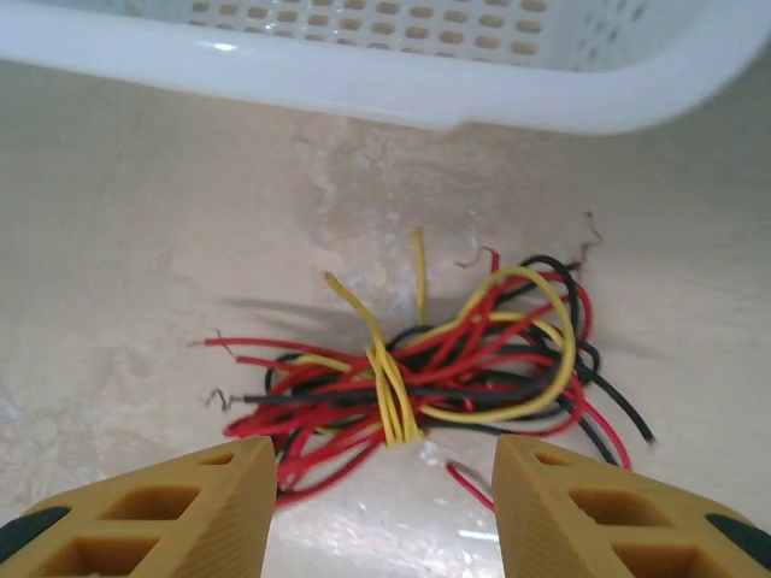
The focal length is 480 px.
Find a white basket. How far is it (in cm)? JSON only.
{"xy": [525, 54], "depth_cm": 20.3}
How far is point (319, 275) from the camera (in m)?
0.225
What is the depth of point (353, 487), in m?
0.218
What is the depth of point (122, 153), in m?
0.247
